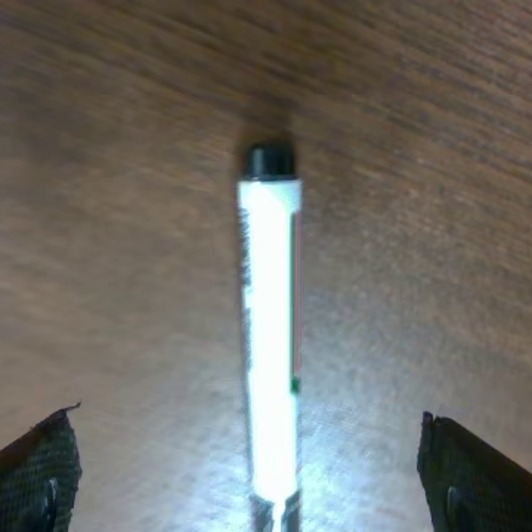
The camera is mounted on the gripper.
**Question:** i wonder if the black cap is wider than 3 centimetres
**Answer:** No.

